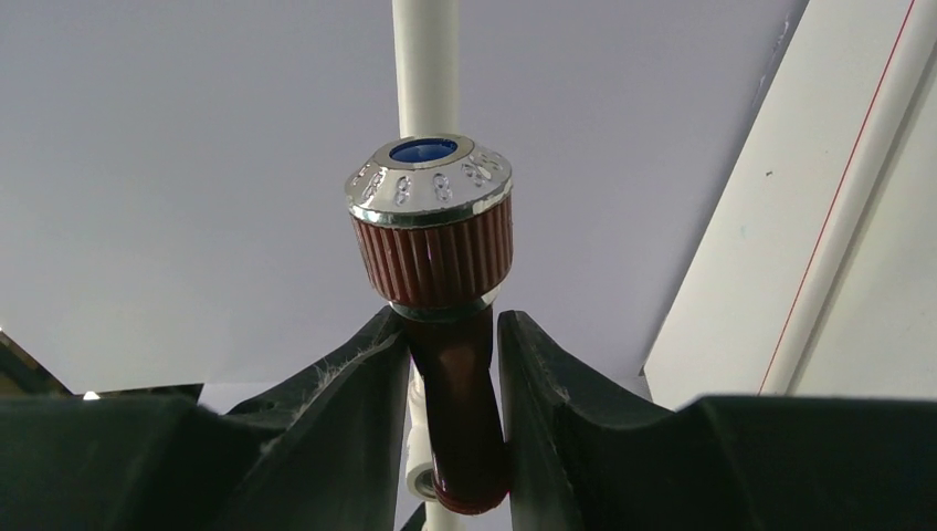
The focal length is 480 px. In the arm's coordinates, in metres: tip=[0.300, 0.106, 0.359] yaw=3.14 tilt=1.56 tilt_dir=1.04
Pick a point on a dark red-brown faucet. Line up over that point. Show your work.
Dark red-brown faucet: pixel (434, 237)
Where the gripper would land: right of the image
Offset right in the image ≈ -0.043 m
Offset up in the image ≈ 0.051 m
Image right, in the arm's axes = (cos(yaw), sin(yaw)) = (cos(3.14), sin(3.14)) = (-1.000, 0.002)
Image up, in the arm's axes = (-sin(yaw), cos(yaw)) = (-0.002, -1.000)
Move = offset right * image right + offset up * image up = -0.043 * (-1.000, 0.002) + 0.051 * (-0.002, -1.000) = (0.043, -0.051) m
Goal = tip + move = (0.300, 0.106) + (0.043, -0.051) = (0.343, 0.055) m
Length of the move = sqrt(0.043^2 + (-0.051)^2) = 0.067 m
Lined up before the move (within 0.02 m)? 0.067 >= 0.02, so no
